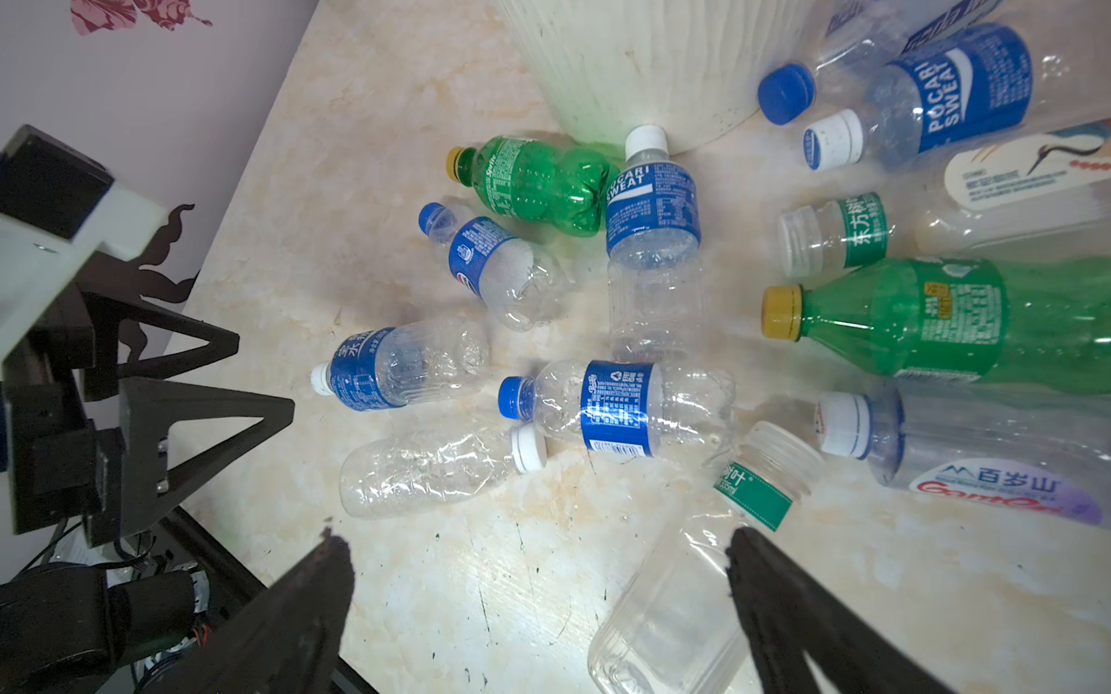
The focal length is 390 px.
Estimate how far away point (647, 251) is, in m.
0.252
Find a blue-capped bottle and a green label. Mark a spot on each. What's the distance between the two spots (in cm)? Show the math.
Blue-capped bottle: pixel (618, 409), depth ≈ 23.3 cm
Green label: pixel (754, 497), depth ≈ 21.2 cm
Gap across the image ≈ 8.1 cm
Depth gap = 23.3 − 21.2 = 2.1 cm
Total distance = √(gap across the image² + depth gap²) = √(8.1² + 2.1²) = 8.4 cm
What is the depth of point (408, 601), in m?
0.315
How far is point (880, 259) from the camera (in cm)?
21.8
